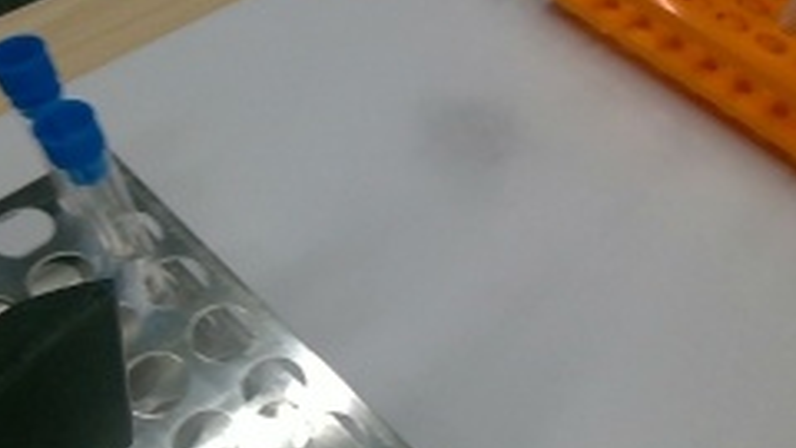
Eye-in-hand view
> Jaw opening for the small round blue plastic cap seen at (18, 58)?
1.4 cm
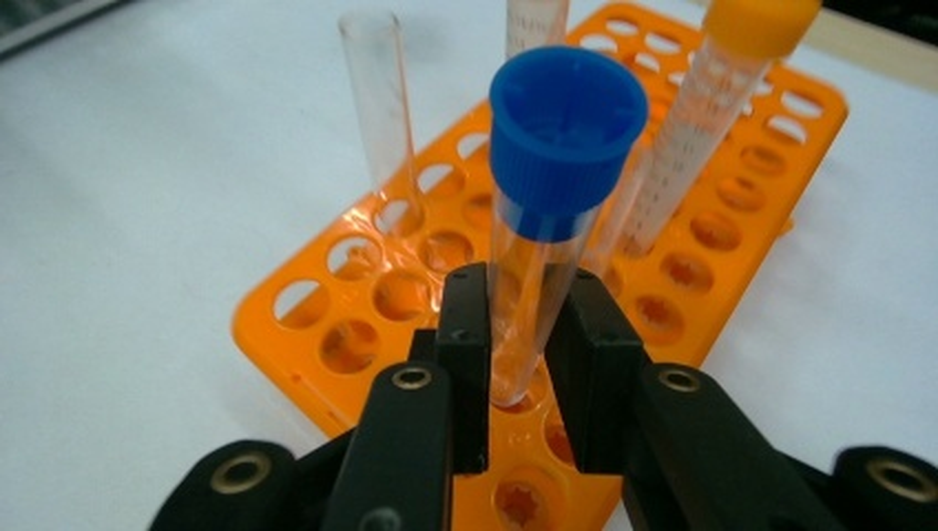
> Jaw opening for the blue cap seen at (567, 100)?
1.4 cm
